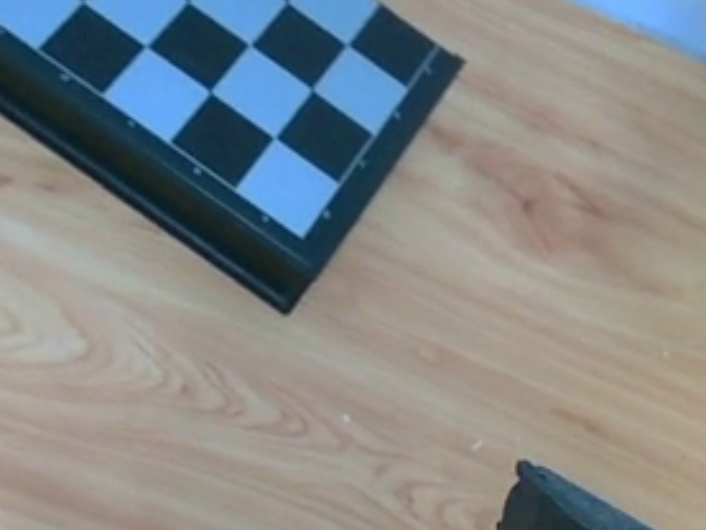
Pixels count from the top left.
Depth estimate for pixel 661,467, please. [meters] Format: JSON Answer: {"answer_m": 0.548}
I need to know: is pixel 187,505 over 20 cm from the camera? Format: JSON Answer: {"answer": true}
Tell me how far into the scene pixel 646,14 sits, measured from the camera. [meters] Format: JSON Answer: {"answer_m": 0.691}
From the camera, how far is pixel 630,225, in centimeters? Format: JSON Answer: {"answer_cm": 61.2}
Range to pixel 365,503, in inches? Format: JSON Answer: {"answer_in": 18.9}
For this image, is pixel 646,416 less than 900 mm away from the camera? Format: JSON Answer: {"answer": true}
